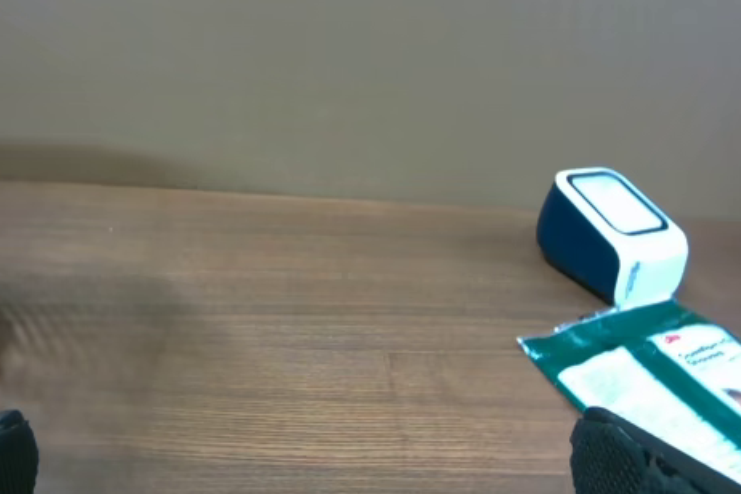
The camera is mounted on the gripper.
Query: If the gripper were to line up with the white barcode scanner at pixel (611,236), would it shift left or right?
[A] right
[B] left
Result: A
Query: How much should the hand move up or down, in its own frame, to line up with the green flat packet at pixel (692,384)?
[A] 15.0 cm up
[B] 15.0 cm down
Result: B
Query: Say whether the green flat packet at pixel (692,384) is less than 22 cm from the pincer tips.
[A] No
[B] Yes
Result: A
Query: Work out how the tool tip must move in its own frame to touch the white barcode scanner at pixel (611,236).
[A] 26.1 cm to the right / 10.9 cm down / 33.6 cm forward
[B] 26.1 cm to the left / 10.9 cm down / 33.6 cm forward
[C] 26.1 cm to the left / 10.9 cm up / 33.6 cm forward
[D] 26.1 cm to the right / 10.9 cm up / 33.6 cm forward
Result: A
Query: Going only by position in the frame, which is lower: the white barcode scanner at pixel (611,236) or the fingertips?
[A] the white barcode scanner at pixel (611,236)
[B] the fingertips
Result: B
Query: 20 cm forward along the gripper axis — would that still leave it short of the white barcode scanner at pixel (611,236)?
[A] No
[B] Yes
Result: B
